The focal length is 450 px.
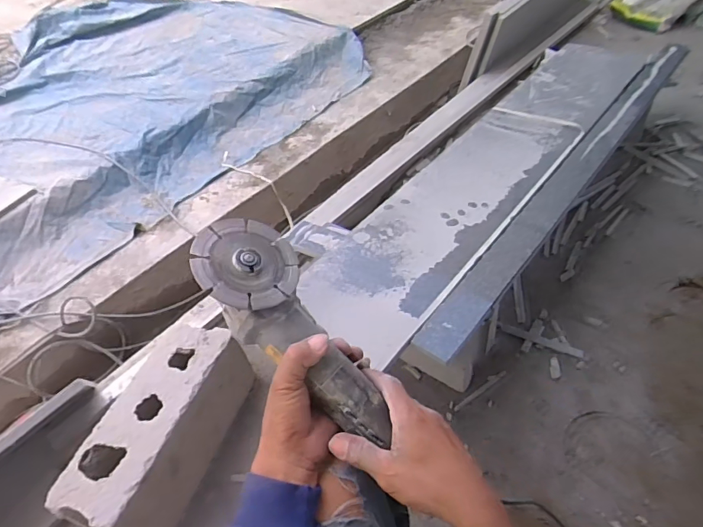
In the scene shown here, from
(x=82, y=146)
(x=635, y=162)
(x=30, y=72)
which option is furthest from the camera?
(x=30, y=72)

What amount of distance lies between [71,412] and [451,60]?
2153 millimetres

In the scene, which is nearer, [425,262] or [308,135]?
[425,262]

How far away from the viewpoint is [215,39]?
7.671 ft

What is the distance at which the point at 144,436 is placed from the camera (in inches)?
31.11

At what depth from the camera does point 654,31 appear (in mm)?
2171

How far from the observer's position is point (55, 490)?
2.424 ft

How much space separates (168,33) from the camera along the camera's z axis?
2.432 metres

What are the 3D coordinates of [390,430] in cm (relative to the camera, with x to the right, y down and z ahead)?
(3.8, 16.2, 43.4)

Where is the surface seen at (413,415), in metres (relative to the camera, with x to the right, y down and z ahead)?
(0.058, 0.143, 0.420)

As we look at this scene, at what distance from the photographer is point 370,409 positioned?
0.445 m

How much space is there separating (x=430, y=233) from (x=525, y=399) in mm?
405

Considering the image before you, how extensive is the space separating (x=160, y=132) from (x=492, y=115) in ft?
3.943

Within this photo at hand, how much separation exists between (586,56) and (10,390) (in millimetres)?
1969

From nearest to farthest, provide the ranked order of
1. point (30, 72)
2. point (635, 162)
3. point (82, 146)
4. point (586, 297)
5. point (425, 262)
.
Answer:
point (425, 262) → point (586, 297) → point (635, 162) → point (82, 146) → point (30, 72)

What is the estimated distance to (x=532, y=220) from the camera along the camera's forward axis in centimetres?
96.1

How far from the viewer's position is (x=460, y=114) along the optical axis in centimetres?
169.5

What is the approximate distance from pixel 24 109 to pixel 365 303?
1938 millimetres

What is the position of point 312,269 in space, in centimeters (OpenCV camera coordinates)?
(-7.9, 1.3, 93.0)

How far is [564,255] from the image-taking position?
3.903 ft

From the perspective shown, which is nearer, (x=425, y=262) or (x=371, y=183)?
(x=425, y=262)

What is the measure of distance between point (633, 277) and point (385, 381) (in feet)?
2.952

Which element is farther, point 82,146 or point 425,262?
point 82,146
